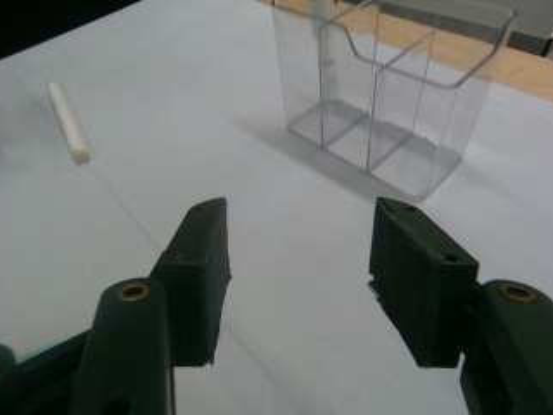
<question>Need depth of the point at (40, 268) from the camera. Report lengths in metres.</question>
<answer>0.247 metres from the camera.</answer>
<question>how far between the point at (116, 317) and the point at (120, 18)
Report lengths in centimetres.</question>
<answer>~55.5 centimetres</answer>
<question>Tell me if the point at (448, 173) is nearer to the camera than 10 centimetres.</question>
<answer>Nope.</answer>
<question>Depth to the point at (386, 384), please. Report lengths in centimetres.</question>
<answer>Maybe 17.9 centimetres.</answer>
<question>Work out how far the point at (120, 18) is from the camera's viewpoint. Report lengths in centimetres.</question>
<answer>50.4 centimetres or so.</answer>
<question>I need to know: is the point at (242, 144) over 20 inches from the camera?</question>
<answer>Nope.</answer>
